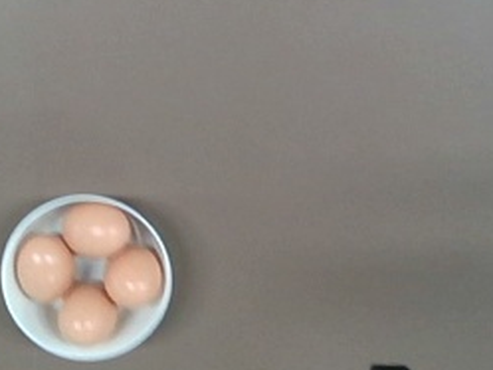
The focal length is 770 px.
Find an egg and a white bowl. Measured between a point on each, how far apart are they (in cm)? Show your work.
Egg: pixel (44, 258), depth ≈ 53.8 cm
White bowl: pixel (34, 317), depth ≈ 55.2 cm
Offset in the image plane ≈ 4.7 cm
Depth offset = 55.2 − 53.8 = 1.4 cm
Distance = √(offset in the image plane² + depth offset²) = √(4.7² + 1.4²) = 4.9 cm
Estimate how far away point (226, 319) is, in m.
0.60
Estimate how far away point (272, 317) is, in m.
0.60
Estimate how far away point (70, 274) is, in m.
0.55
